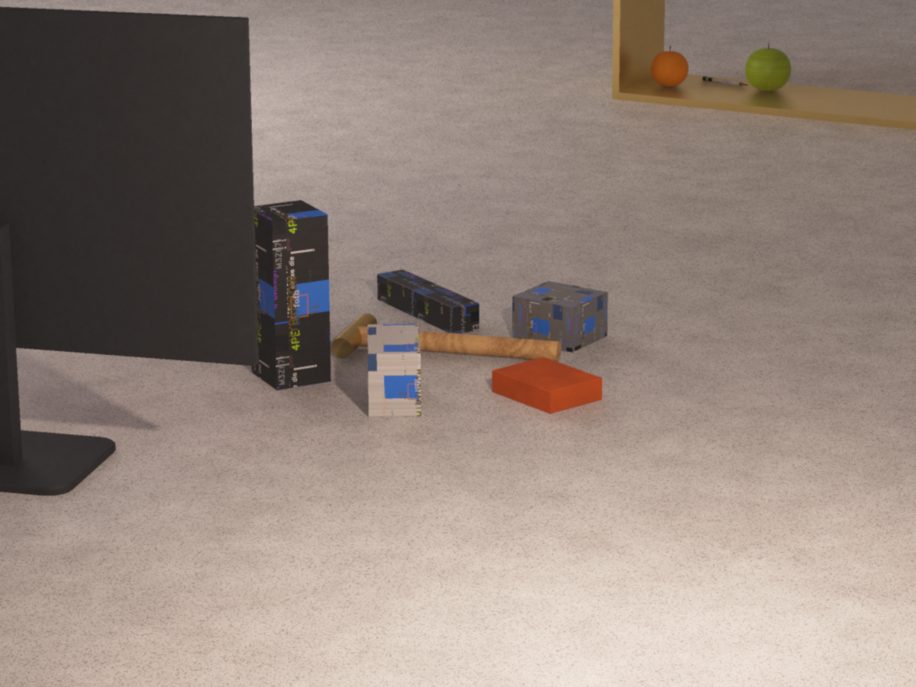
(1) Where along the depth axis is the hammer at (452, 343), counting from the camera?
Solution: 3.30 m
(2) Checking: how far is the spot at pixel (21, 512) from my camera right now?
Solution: 2.79 m
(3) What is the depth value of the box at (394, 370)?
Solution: 3.06 m
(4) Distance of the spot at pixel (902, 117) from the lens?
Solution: 4.53 m
